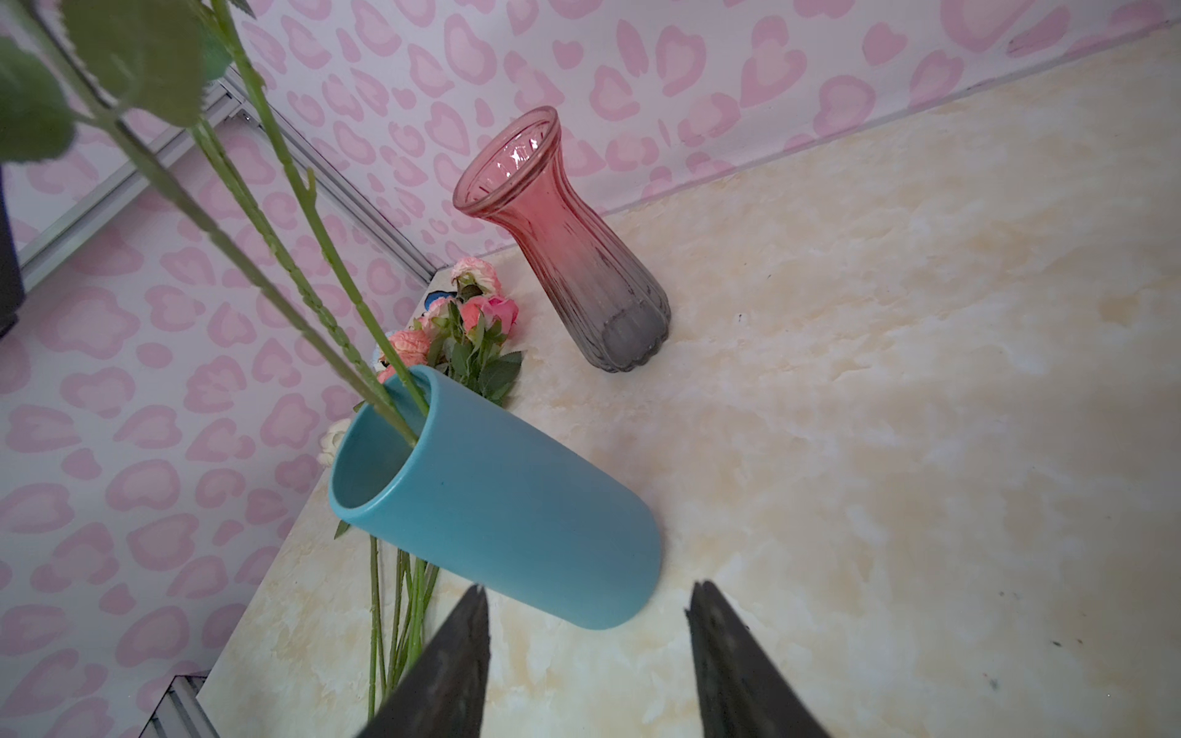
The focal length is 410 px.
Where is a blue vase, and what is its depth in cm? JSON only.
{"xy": [511, 505], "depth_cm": 20.0}
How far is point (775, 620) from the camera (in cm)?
25.4
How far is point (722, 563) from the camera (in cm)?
28.7
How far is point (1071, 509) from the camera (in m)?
0.21
